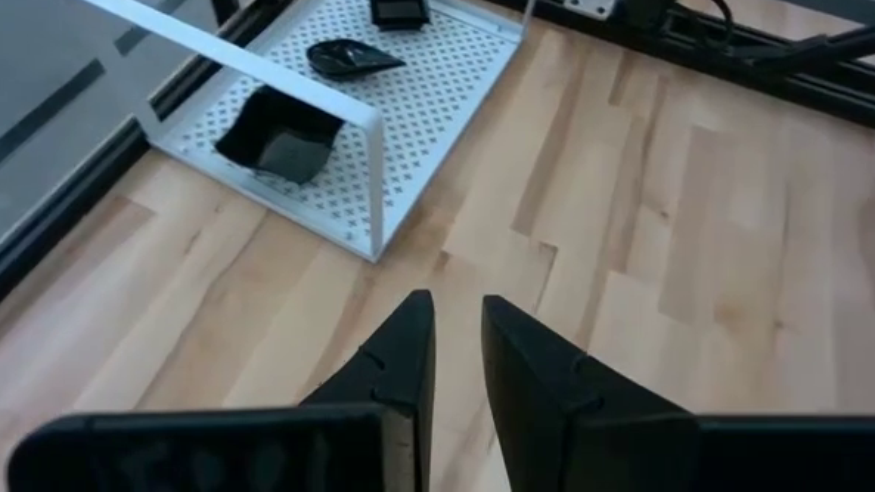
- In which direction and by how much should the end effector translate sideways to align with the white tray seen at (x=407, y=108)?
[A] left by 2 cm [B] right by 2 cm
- [A] left by 2 cm
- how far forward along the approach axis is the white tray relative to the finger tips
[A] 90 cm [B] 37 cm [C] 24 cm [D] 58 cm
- [B] 37 cm
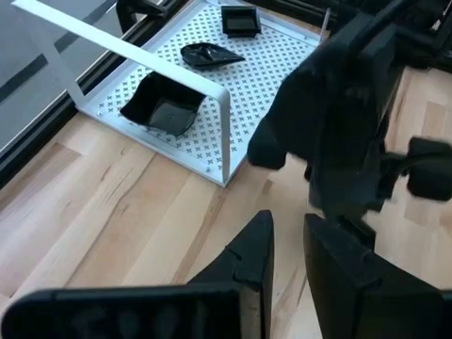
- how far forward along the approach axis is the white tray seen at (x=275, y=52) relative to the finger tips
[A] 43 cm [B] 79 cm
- [A] 43 cm
